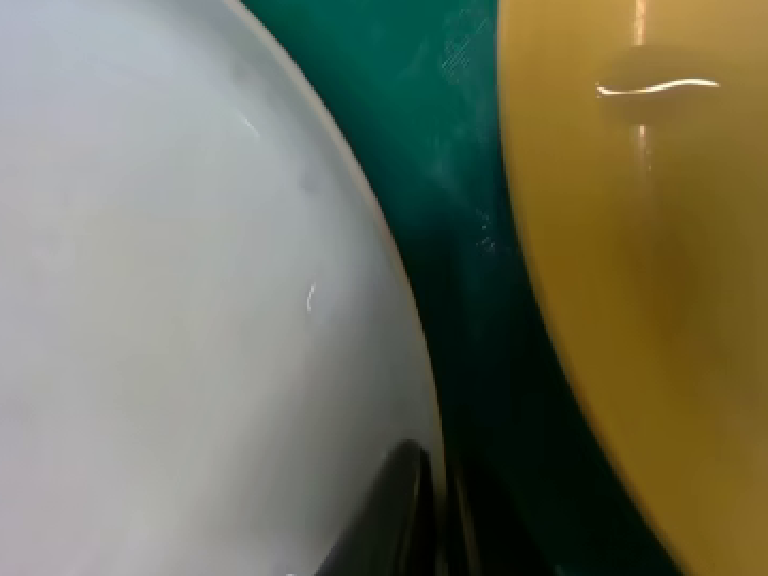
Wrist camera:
**Question:** Verify: TCP axis passes within 2.3 cm of the plate located at (131, 391). (yes/no)
**Answer:** No.

**Question:** How far past the fingertips, in the pointing direction, is the plate located at (131, 391)?
**Answer:** 1.7 cm.

